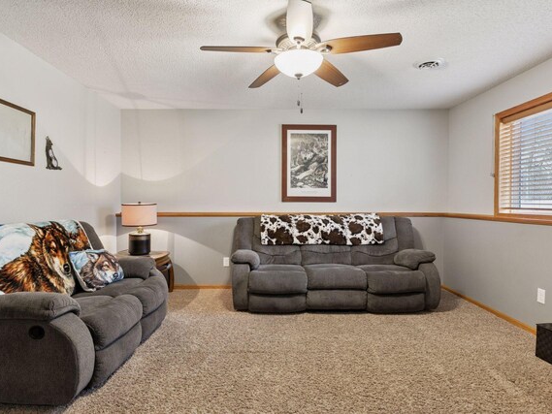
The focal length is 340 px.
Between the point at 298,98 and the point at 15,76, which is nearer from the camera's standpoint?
the point at 15,76

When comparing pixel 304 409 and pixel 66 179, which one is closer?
pixel 304 409

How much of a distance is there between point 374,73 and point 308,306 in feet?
7.65

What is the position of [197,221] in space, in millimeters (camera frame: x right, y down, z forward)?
(-1016, 189, 4390)

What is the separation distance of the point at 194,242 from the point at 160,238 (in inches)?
17.3

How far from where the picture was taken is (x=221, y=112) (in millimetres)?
4419

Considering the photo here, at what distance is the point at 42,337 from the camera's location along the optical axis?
1.73m

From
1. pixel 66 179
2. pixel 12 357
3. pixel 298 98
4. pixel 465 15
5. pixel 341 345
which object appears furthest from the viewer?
pixel 298 98

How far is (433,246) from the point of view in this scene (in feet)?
14.6

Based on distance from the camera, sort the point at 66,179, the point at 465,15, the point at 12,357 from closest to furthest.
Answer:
the point at 12,357 < the point at 465,15 < the point at 66,179

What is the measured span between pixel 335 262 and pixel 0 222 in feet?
10.2

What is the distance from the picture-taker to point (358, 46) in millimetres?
2110

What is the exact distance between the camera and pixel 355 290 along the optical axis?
3.37 metres

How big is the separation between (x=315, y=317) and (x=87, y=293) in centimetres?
199

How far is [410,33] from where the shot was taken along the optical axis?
2444 mm

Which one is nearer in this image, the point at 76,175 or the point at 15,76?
the point at 15,76

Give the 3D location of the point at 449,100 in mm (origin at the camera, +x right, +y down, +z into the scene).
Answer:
(2040, -1253, 4005)

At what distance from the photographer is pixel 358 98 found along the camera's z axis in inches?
156

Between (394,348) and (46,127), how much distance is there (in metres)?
3.47

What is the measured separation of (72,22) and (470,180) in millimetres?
4117

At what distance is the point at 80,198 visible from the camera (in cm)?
355

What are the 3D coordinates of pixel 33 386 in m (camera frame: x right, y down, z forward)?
(-1.24, 0.92, 1.74)

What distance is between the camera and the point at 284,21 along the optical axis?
7.43 ft
